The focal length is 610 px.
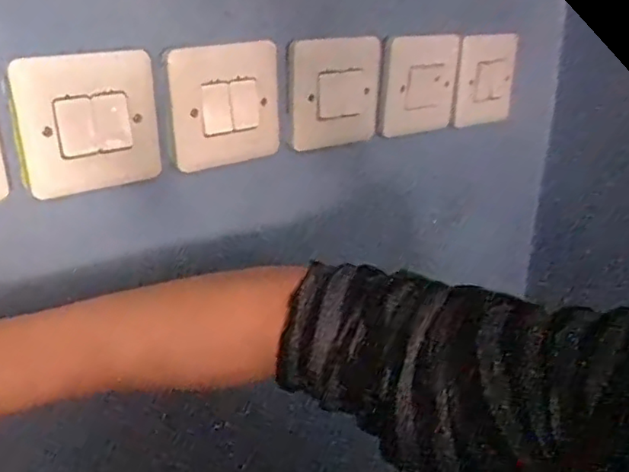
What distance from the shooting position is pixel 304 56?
0.427 m

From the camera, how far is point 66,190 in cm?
35.9

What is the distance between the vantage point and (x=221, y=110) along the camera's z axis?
1.310 feet

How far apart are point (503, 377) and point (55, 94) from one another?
0.958ft

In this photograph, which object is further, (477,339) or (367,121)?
(367,121)

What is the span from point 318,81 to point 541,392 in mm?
256

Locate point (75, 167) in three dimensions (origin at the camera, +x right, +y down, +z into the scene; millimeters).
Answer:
(-140, -40, 354)

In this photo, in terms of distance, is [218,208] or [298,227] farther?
[298,227]

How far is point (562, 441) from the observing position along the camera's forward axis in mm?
330

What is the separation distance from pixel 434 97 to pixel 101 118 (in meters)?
0.290

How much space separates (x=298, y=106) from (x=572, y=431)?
0.278m

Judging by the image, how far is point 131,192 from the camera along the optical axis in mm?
385

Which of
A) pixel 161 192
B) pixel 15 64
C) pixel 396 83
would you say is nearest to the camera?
pixel 15 64

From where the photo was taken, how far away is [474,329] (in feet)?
1.089

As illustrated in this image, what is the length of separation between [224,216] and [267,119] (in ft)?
0.258

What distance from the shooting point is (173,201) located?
0.409 metres

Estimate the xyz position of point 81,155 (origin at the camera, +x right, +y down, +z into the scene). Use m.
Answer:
(-0.135, -0.047, 0.353)

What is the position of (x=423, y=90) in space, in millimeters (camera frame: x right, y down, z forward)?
(91, -122, 510)

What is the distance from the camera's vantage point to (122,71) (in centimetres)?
35.0

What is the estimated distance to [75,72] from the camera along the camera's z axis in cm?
33.6

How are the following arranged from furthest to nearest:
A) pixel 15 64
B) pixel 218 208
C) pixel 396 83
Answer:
pixel 396 83
pixel 218 208
pixel 15 64

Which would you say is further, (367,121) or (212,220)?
(367,121)

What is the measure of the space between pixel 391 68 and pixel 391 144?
6.8 cm
